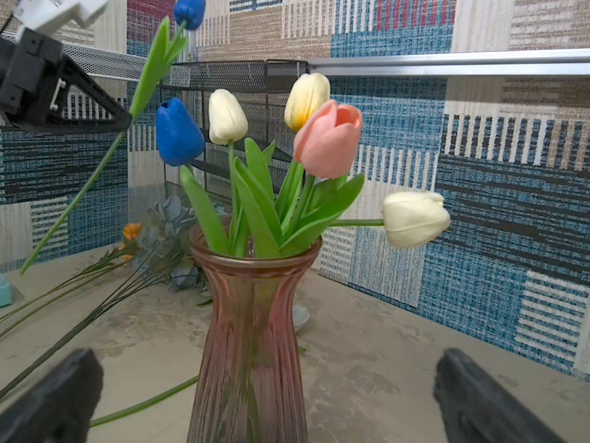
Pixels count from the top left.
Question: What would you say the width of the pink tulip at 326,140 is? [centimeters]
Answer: The real-world width of the pink tulip at 326,140 is close to 3.1 cm.

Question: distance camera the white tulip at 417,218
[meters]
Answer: The range from the camera to the white tulip at 417,218 is 0.228 m.

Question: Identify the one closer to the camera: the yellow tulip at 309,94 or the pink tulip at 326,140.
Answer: Between the yellow tulip at 309,94 and the pink tulip at 326,140, the one that comes first in depth is the pink tulip.

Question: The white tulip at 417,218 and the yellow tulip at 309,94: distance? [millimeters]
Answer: The white tulip at 417,218 and the yellow tulip at 309,94 are 113 mm apart.

